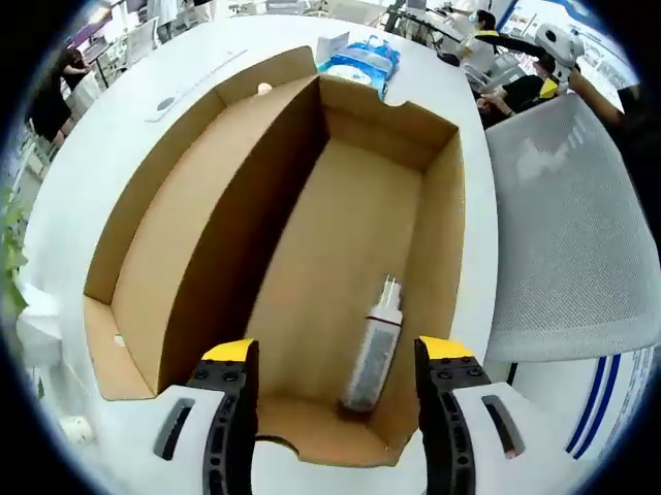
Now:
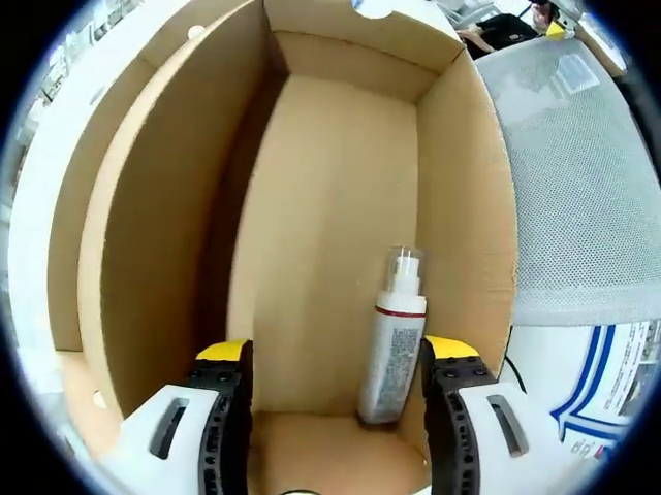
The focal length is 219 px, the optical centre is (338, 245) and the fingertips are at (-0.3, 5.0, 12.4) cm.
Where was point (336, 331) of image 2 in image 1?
[333, 332]
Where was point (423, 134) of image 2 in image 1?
[423, 196]
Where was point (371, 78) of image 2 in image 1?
[388, 149]
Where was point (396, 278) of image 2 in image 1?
[382, 297]
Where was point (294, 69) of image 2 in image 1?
[333, 134]
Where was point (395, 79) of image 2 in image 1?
[406, 152]
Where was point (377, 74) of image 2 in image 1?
[393, 146]
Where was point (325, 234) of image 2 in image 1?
[337, 260]
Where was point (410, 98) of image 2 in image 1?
[419, 167]
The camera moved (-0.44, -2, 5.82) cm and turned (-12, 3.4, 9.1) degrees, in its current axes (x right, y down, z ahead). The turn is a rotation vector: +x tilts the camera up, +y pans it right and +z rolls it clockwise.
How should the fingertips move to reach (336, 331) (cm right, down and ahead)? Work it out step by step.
In image 1: (333, 332)
Lens distortion: small
Without the rotation = (333, 332) rotated by (12, -3.4, -9.1) degrees = (330, 283)
Disparity in y = 283 - 331 = -48 px
Pixels from centre = 283 - 245 = 38 px
Depth = (focal length * move down - pixels from centre * move ahead) / disparity = (219 * (-2) - 38 * 5.82) / (-48) = (-438 - 221.16) / (-48) = -659.16 / (-48) = 13.7 cm
Right of the camera: about -0.1 cm
Down from the camera: about 5.7 cm
Offset = (right, down, depth) - fingertips = (-0.1, 5.7, 13.7) - (-0.3, 5.0, 12.4) = (0.2, 0.7, 1.3) cm
Between the fingers? maybe
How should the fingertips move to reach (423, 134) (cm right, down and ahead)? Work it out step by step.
In image 1: (423, 196)
Lens distortion: too large to triangulate
Depth: about 15.9 cm
Right of the camera: about 7.3 cm
Down from the camera: about -9.5 cm
Offset = (right, down, depth) - fingertips = (7.3, -9.5, 15.9) - (-0.3, 5.0, 12.4) = (7.6, -14.5, 3.5) cm
Between the fingers? no
